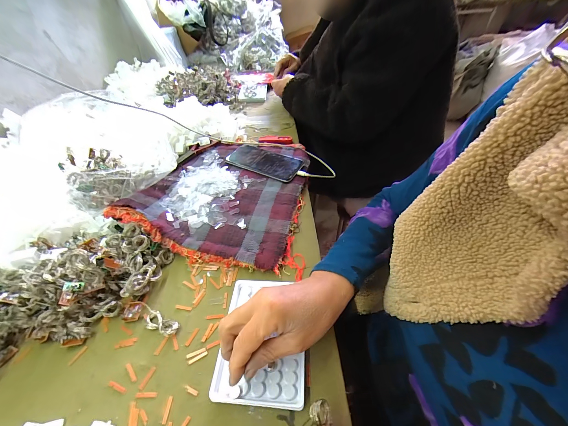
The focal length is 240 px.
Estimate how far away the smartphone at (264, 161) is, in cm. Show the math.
Opposite edges: (228, 155), (297, 175)
True size across the view: about 15.3 cm
Size in the image = sqrt((297 - 228)^2 + (175 - 155)^2) = 72 px
Depth = focal length * true size / size in the image = 240 * 15.3 / 72 = 51.0 cm
